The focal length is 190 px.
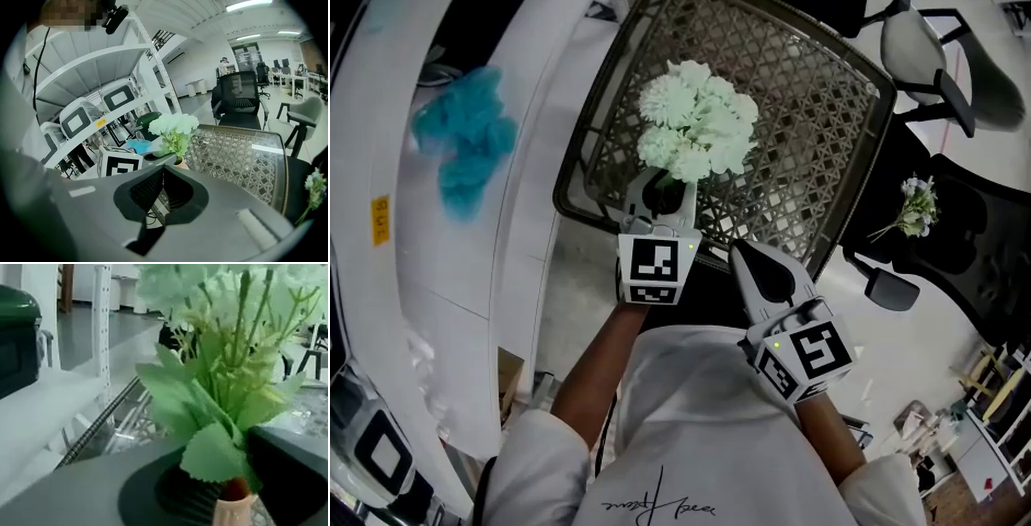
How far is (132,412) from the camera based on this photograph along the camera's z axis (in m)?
0.423

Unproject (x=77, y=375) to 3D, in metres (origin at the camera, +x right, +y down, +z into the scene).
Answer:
(-0.280, -0.050, 0.621)

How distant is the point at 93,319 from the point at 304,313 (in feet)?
1.875

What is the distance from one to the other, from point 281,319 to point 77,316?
149.85 inches

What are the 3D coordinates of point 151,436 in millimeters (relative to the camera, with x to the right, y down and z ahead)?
(-25, 76, 367)

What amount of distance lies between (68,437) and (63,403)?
43.5 centimetres

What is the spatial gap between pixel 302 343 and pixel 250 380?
4473 millimetres

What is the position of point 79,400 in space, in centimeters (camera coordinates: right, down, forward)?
(-22.3, 2.1, 52.1)

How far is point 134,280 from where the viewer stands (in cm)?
361.4

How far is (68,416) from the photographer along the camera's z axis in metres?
0.465

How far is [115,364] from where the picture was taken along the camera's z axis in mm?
1940

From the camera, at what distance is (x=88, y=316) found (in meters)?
3.331

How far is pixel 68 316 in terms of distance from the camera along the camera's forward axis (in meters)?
3.197

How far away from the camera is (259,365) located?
0.098m

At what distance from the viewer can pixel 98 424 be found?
37.3cm

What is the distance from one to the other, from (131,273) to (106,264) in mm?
3956

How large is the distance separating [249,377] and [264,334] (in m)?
0.027

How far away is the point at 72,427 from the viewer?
823 millimetres
